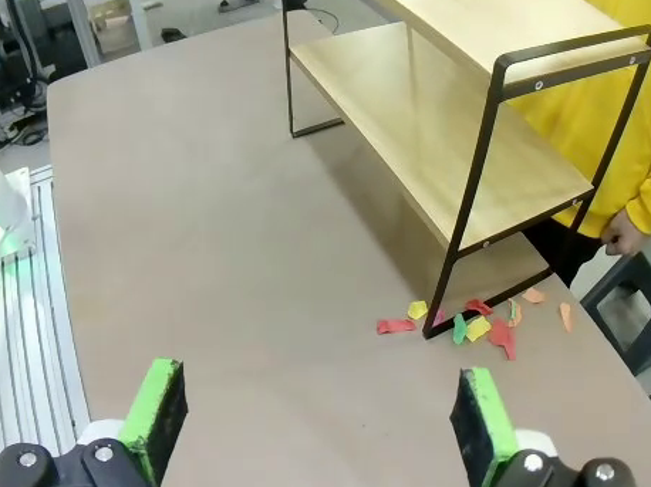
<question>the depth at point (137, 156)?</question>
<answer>833 mm from the camera.</answer>
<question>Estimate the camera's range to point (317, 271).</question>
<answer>Looks like 638 mm.</answer>
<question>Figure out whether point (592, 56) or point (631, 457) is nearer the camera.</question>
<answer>Looks like point (592, 56).</answer>
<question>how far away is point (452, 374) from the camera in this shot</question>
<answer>530 mm.</answer>
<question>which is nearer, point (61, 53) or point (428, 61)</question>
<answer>Point (428, 61), it seems.</answer>
